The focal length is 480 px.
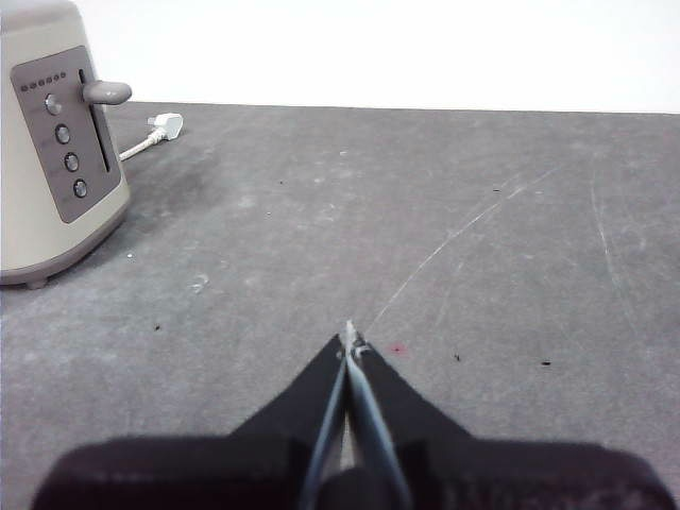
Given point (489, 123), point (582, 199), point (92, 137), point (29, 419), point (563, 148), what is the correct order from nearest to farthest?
point (29, 419) < point (92, 137) < point (582, 199) < point (563, 148) < point (489, 123)

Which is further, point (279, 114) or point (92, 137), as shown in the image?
point (279, 114)

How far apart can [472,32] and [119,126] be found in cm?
51.3

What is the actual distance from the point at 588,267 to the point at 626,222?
3.68 inches

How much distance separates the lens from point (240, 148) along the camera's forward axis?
0.607 meters

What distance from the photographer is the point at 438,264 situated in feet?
1.253

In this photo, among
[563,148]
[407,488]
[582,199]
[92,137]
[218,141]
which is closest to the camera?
[407,488]

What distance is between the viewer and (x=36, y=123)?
0.317 m

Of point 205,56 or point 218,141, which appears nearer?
point 218,141

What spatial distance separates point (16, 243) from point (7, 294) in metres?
0.048

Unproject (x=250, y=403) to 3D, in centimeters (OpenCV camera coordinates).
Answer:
(-5.5, 8.4, 26.9)

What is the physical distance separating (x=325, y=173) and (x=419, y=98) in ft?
0.921

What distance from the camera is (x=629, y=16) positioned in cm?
62.6

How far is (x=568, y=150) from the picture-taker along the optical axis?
58.2 cm

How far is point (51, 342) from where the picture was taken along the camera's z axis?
31.1cm

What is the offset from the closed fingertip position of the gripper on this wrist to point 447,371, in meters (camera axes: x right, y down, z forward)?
(0.060, 0.045, 0.154)

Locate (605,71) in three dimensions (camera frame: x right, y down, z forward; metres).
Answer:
(0.355, -0.252, 0.666)

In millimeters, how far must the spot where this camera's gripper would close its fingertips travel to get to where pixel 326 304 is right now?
209

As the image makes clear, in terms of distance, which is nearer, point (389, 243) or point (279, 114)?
point (389, 243)

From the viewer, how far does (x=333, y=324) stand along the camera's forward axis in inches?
12.73

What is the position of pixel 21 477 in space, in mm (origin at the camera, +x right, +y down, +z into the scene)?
(-159, 109, 231)

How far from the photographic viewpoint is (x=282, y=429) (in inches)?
3.19

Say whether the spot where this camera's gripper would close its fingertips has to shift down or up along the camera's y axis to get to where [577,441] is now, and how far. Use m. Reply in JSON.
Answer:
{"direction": "down", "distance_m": 0.070}

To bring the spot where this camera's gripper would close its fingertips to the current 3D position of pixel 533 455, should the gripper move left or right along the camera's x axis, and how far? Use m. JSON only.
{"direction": "right", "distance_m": 0.022}

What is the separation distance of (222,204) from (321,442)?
16.37 inches

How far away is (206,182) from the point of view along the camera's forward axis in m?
0.520

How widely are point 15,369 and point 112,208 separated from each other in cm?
15.4
